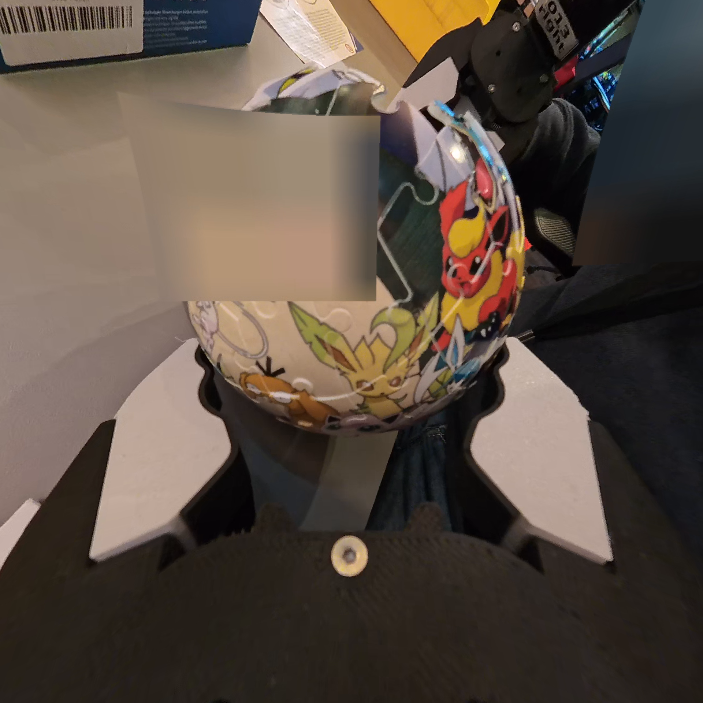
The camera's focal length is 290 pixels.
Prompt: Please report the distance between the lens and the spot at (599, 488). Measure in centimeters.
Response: around 6 cm

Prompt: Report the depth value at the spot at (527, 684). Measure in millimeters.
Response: around 37 mm

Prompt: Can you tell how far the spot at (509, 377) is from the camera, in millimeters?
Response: around 94 mm

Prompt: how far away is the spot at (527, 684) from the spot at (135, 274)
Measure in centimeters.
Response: around 19 cm

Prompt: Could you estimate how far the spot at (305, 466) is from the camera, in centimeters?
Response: around 16 cm

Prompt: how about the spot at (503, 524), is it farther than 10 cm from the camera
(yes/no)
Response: no

